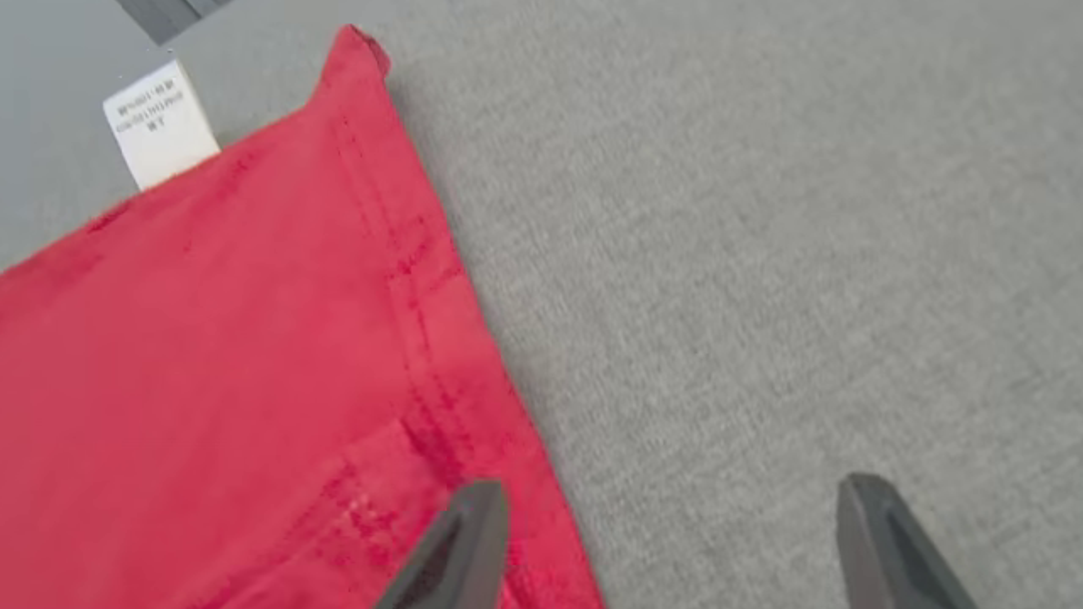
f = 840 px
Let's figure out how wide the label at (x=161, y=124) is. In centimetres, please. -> 2.7 centimetres
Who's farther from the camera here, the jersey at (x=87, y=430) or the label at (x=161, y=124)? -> the label
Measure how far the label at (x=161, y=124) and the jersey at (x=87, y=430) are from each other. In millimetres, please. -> 94 millimetres
